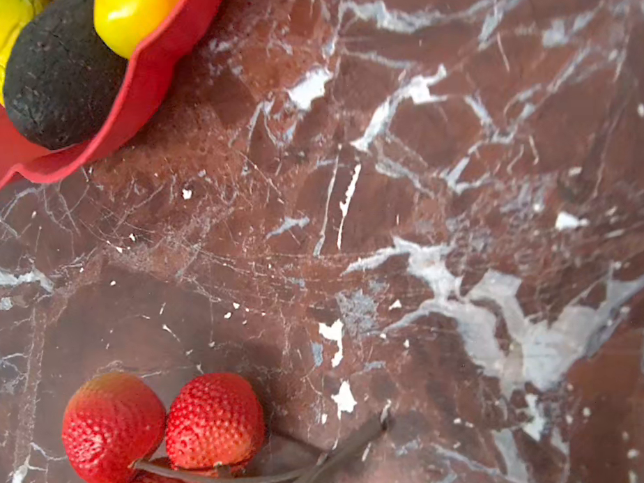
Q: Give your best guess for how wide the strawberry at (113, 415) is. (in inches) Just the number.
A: 1.3
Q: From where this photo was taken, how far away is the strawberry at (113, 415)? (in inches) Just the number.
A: 6.5
